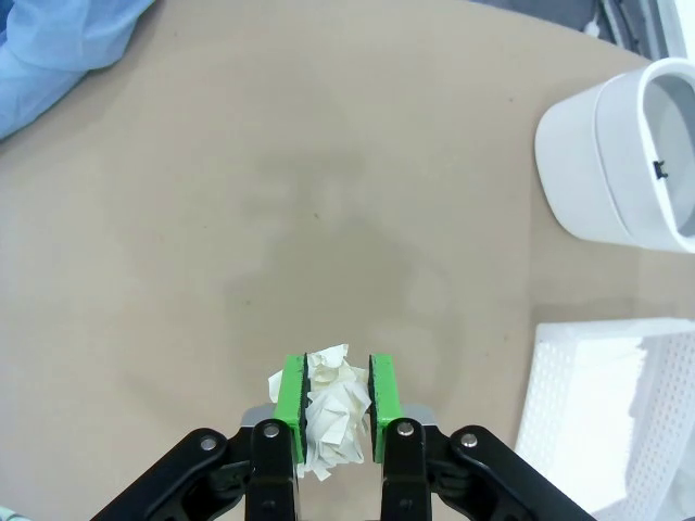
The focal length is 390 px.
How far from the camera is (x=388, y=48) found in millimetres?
291

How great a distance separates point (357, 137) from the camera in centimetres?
29.9

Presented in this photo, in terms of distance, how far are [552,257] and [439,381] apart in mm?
150

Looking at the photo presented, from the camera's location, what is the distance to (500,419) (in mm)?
339

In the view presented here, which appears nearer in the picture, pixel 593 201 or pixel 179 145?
pixel 593 201

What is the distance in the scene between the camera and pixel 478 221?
313 mm

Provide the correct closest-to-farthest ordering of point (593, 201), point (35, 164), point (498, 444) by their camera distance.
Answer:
point (498, 444) < point (593, 201) < point (35, 164)

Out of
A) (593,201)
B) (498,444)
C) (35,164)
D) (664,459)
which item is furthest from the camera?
(664,459)

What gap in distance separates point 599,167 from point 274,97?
0.814 feet

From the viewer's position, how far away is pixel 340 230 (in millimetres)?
307

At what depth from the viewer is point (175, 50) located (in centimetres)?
27.7

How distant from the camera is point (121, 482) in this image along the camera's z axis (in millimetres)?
323

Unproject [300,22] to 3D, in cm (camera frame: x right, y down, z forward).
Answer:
(-4.1, -20.6, 28.3)

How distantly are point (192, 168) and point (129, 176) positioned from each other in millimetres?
58

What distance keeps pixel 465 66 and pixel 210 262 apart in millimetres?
269

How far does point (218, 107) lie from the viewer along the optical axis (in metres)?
0.287

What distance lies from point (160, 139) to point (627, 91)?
1.128 ft

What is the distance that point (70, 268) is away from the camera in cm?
29.3

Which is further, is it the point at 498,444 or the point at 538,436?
the point at 538,436

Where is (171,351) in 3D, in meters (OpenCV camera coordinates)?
(-0.152, 0.070, 0.309)

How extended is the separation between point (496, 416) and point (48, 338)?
43.9cm

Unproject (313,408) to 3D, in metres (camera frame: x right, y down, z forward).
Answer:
(-0.012, 0.048, 0.130)
